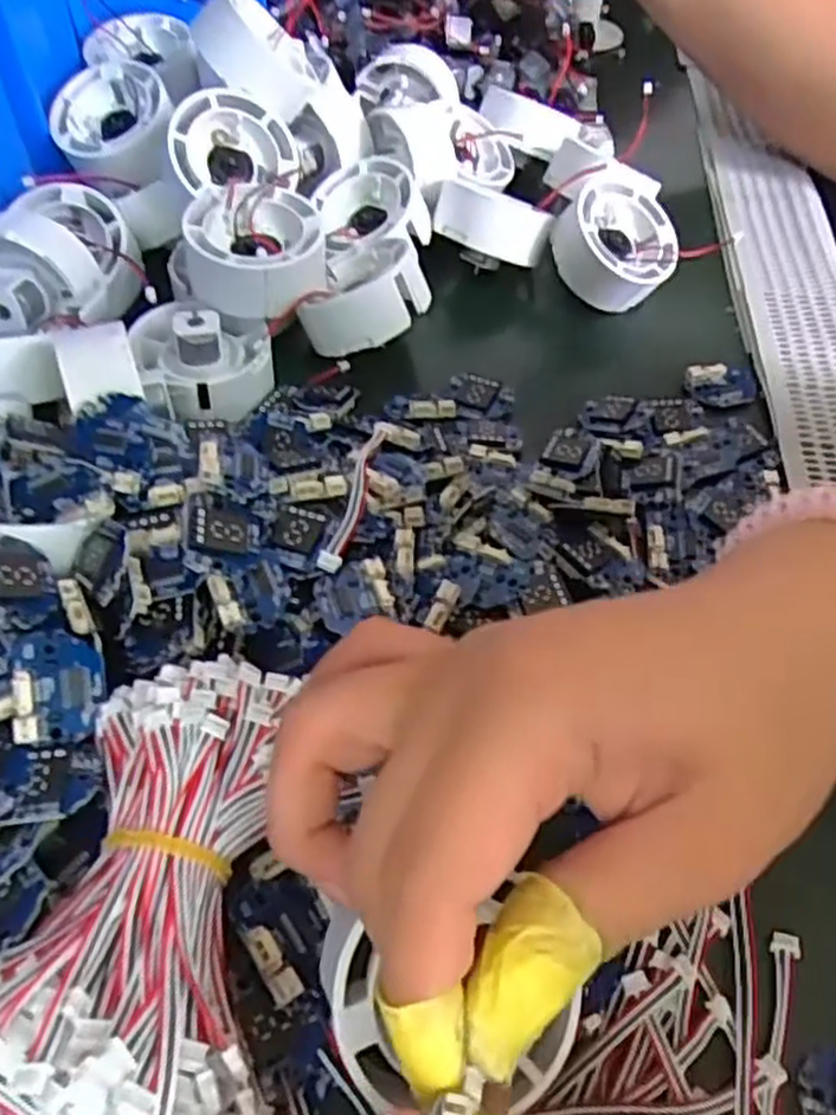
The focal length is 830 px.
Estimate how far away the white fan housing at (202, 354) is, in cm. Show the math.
Endpoints: (134, 362), (274, 363)
Physical size ~ 5.4 cm
Size in the image = sqrt((274 - 134)**2 + (363 - 362)**2) = 140 px
Depth = focal length * physical size / size in the image = 830 * 5.4 / 140 = 32.0 cm
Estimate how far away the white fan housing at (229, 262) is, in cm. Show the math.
Endpoints: (184, 253), (325, 253)
Physical size ~ 5.5 cm
Size in the image = 325 - 184 = 141 px
Depth = focal length * physical size / size in the image = 830 * 5.5 / 141 = 32.4 cm
